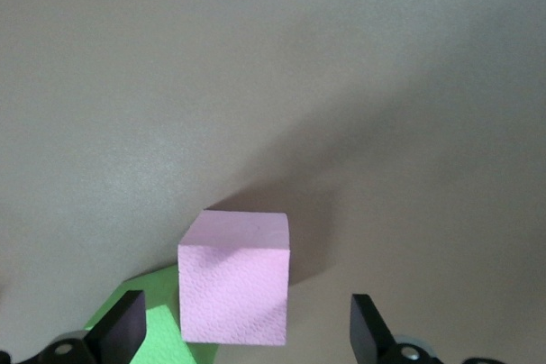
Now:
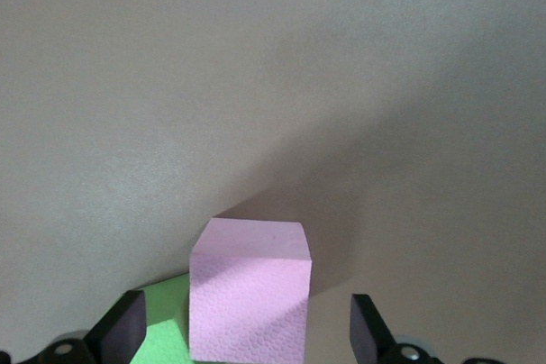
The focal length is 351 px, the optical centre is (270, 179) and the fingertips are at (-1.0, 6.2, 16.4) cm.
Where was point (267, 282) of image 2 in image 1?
[249, 270]
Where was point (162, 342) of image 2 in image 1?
[156, 326]
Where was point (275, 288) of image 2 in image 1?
[256, 275]
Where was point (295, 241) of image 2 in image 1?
[278, 231]
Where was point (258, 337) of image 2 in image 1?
[243, 320]
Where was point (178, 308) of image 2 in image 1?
[171, 294]
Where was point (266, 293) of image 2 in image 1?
[248, 280]
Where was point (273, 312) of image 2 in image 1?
[256, 297]
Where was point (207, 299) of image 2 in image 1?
[195, 286]
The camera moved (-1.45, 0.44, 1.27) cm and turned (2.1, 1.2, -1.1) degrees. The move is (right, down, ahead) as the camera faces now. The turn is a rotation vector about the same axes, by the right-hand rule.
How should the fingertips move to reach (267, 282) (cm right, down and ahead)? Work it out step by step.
In image 1: (249, 270)
Lens distortion: small
With the camera's turn undone = (249, 270) rotated by (-2.1, -1.2, 1.1) degrees = (239, 284)
Shift in x = 239 - 267 = -28 px
Pixels from centre = 239 - 270 = -31 px
Depth = (focal length * move right - pixels from centre * move ahead) / shift = (351 * (-1.45) - (-31) * 1.27) / (-28) = (-508.95 - (-39.37)) / (-28) = -469.58 / (-28) = 16.8 cm
Right of the camera = (x - centre x) * depth / focal length = (267 - 270) * 16.8 / 351 = -0.1 cm
Down from the camera = (y - centre y) * depth / focal length = (282 - 179) * 16.8 / 351 = 4.9 cm
Offset = (right, down, depth) - fingertips = (-0.1, 4.9, 16.8) - (-1.0, 6.2, 16.4) = (0.9, -1.3, 0.4) cm
Is that point where the fingertips would close? maybe
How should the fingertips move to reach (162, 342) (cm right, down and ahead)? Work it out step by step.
In image 1: (156, 326)
Lens distortion: small
With the camera's turn undone = (156, 326) rotated by (-2.1, -1.2, 1.1) degrees = (143, 340)
Shift in x = 143 - 162 = -19 px
Pixels from centre = 143 - 270 = -127 px
Depth = (focal length * move right - pixels from centre * move ahead) / shift = (351 * (-1.45) - (-127) * 1.27) / (-19) = (-508.95 - (-161.29)) / (-19) = -347.66 / (-19) = 18.3 cm
Right of the camera = (x - centre x) * depth / focal length = (162 - 270) * 18.3 / 351 = -5.6 cm
Down from the camera = (y - centre y) * depth / focal length = (342 - 179) * 18.3 / 351 = 8.5 cm
Offset = (right, down, depth) - fingertips = (-5.6, 8.5, 18.3) - (-1.0, 6.2, 16.4) = (-4.6, 2.3, 1.9) cm
Is that point where the fingertips would close? no
